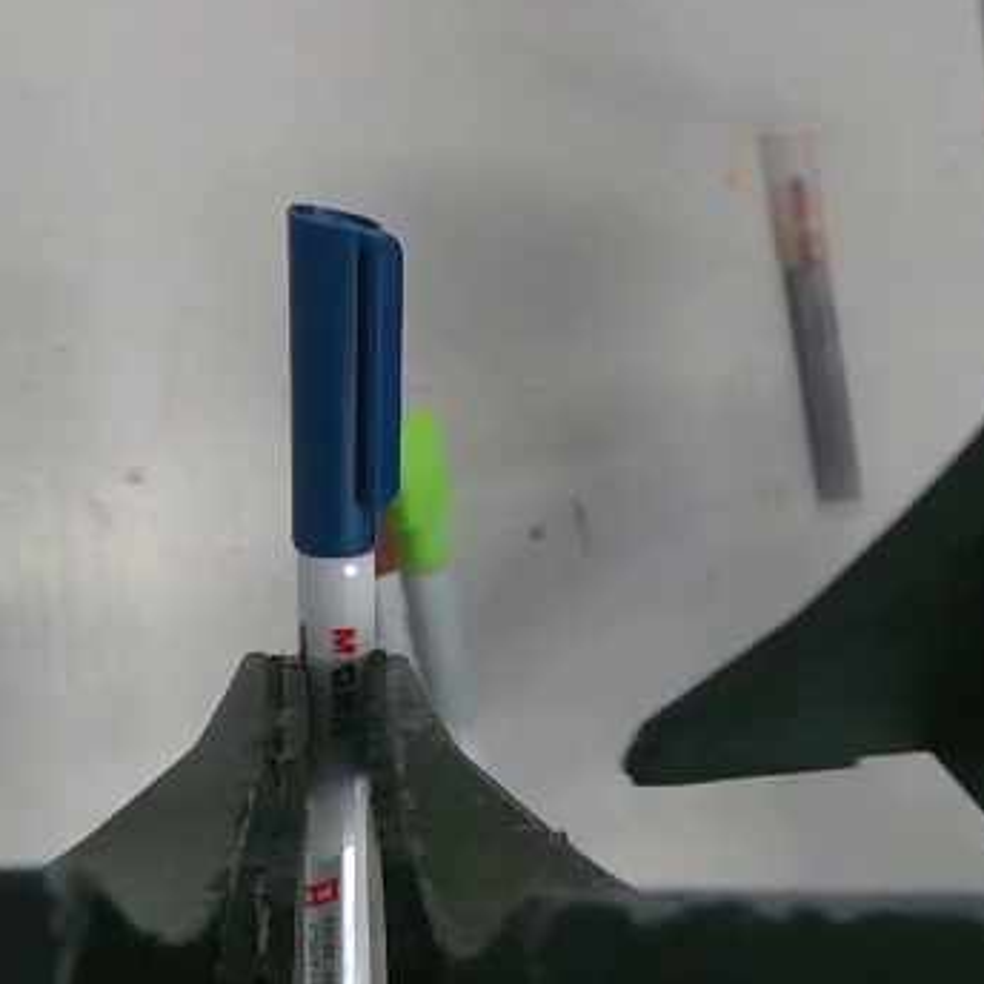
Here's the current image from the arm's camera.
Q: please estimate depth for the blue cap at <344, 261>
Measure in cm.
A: 12.7 cm
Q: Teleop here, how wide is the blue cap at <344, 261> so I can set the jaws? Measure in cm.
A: 1.3 cm
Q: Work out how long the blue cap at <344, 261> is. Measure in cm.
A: 4.0 cm
